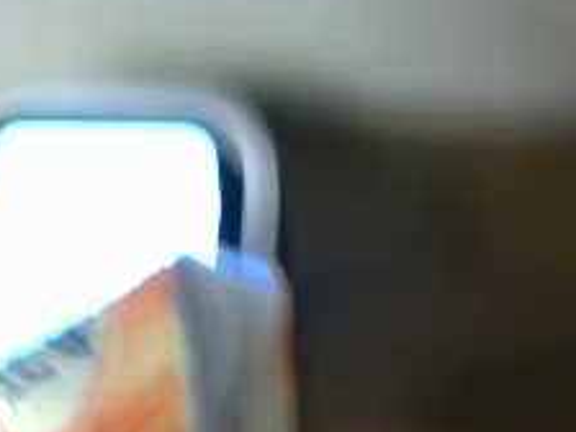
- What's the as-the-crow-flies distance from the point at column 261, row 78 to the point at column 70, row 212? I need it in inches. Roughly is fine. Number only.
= 5
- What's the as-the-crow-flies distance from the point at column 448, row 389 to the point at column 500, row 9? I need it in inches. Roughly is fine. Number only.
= 5
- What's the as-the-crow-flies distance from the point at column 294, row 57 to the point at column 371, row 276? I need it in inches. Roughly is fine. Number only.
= 3
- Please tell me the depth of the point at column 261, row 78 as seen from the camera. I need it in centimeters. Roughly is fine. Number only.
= 30
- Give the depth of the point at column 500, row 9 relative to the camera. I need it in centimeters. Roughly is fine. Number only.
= 26
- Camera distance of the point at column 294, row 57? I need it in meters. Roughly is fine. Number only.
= 0.29
